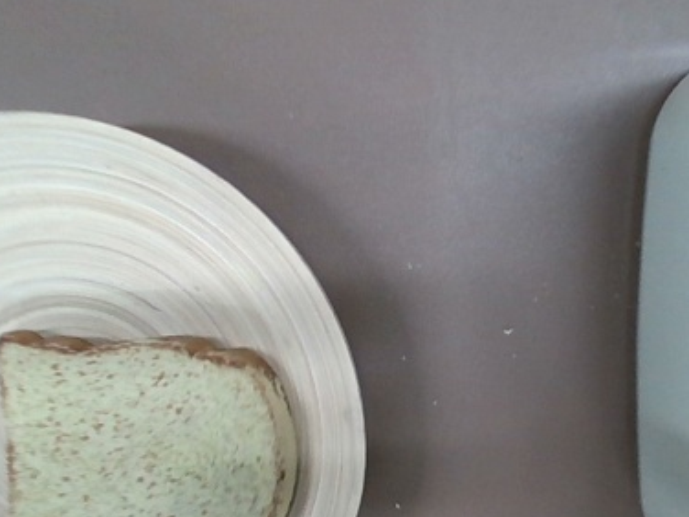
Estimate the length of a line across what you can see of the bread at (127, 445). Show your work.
True size ≈ 14.9 cm
Edge pixels: (8, 448), (296, 441)
Size in the image = √((296 − 8)² + (448 − 441)²) = 288 px
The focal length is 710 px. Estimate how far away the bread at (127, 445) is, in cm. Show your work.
Depth = focal length × true size / size in the image = 710 × 14.9 / 288 = 36.7 cm
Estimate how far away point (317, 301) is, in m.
0.329
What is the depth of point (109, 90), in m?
0.355
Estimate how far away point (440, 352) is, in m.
0.364
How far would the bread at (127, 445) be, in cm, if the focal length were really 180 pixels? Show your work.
Depth = focal length × true size / size in the image = 180 × 14.9 / 288 = 9.3 cm
